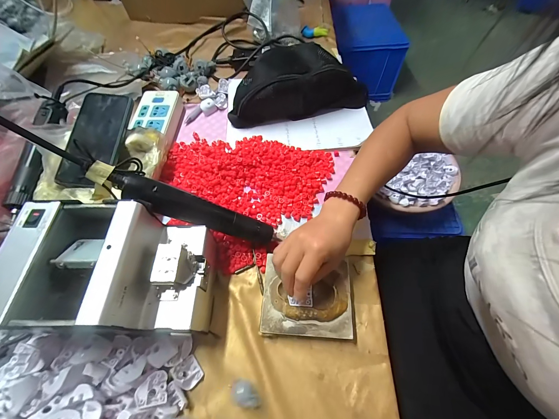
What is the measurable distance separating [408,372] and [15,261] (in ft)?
1.619

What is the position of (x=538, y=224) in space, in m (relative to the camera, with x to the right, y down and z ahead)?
(0.215, 0.013, 0.207)

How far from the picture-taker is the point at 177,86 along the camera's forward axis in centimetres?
60.1

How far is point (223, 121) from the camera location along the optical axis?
556mm

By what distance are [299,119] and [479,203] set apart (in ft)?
4.503

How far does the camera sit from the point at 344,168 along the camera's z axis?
47.5 centimetres

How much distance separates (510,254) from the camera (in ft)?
0.739

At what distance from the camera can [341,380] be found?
308 mm

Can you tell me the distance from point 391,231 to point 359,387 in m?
0.637

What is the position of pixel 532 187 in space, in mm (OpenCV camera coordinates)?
(217, -19, 214)

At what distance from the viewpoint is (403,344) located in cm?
36.4

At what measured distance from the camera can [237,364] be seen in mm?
313

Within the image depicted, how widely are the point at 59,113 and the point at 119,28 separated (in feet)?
1.945

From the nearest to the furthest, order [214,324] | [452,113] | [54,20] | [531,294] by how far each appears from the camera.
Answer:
[531,294]
[452,113]
[214,324]
[54,20]

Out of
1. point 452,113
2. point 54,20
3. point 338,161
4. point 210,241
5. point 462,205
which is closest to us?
point 452,113

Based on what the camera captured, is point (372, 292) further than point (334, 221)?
Yes

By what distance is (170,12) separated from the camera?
3.046 feet

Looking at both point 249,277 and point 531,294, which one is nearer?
point 531,294

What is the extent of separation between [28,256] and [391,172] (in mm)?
435

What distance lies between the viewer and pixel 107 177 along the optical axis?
28.7cm

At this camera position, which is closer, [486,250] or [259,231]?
[486,250]

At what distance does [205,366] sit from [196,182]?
0.903 ft

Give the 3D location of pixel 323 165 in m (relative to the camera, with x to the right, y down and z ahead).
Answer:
(0.082, -0.083, 0.466)
